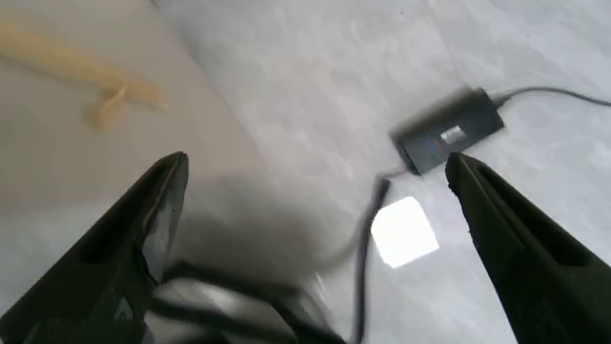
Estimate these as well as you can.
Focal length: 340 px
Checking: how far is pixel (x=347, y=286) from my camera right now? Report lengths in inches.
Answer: 30.6
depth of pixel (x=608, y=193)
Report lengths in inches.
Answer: 29.8
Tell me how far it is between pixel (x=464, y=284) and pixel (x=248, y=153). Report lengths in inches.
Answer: 21.8
